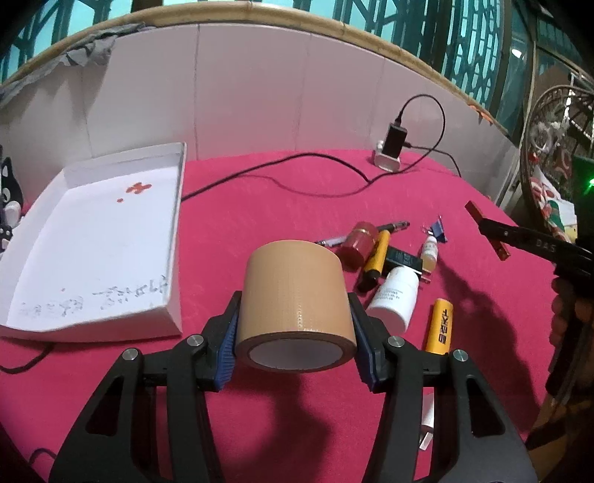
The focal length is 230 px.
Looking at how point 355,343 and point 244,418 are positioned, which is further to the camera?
point 244,418

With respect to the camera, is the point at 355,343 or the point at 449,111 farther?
the point at 449,111

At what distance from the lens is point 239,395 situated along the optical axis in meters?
0.126

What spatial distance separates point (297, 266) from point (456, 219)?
38.5cm

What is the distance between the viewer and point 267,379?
137 millimetres

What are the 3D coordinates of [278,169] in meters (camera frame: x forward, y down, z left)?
(0.365, -0.122, 0.026)

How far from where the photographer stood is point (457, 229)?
0.315m

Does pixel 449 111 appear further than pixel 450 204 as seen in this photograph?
Yes

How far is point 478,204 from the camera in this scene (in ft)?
1.342

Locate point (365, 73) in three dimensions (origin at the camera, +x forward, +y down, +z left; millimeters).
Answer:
(376, -364, -153)

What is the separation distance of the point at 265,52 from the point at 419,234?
14.91 inches

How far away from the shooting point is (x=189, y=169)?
1.111ft

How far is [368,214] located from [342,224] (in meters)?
0.052

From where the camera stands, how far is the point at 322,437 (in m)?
0.109

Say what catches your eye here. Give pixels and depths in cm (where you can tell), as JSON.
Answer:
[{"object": "white bottle", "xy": [395, 297], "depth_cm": 15.8}, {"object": "white tray", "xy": [174, 207]}, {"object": "tan tape roll", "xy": [293, 293], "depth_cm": 8.4}]

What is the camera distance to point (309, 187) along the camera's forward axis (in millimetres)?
332

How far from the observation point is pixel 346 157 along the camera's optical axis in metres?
0.452

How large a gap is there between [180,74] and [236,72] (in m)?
0.092
